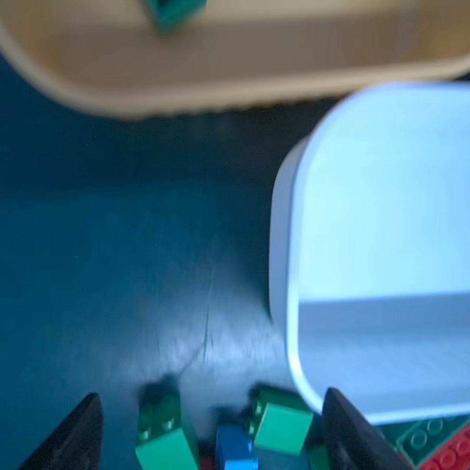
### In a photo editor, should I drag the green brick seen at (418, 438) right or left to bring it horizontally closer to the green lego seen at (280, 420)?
left

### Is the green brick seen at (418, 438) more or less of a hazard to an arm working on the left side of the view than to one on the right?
less

